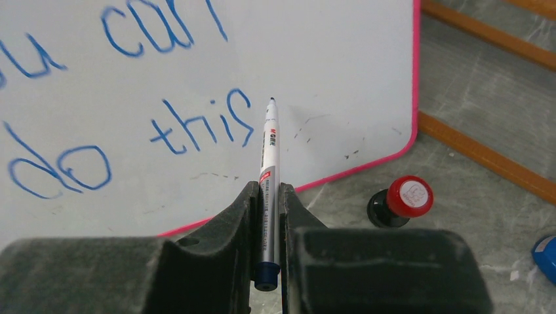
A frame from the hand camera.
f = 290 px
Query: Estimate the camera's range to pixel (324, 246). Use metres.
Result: 0.034 metres
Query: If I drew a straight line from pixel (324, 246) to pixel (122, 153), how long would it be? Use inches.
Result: 9.3 inches
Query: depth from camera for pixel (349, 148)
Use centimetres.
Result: 27.3 centimetres
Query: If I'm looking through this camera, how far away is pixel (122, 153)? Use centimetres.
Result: 22.7 centimetres
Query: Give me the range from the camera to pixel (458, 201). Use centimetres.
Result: 30.6 centimetres
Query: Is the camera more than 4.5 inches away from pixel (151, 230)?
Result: Yes
